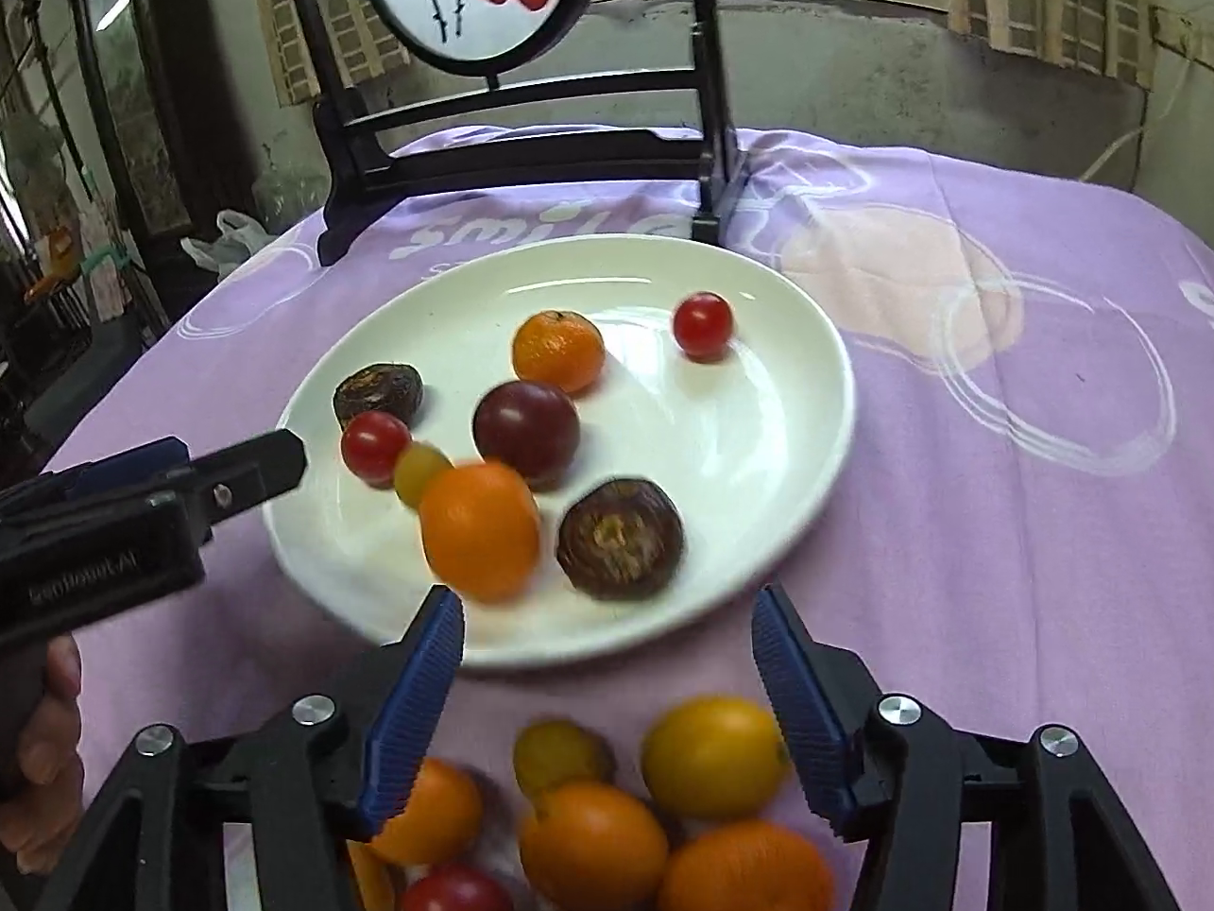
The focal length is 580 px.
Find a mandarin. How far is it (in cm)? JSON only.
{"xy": [477, 514], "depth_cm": 17.8}
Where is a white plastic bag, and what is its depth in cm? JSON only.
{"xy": [241, 237], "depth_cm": 97.6}
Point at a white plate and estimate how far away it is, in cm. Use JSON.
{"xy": [745, 438], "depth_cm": 23.4}
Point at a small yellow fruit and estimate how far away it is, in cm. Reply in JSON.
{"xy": [551, 753], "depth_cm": 14.3}
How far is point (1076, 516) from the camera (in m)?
0.176
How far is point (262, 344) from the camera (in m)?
0.365
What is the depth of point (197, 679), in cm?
19.0
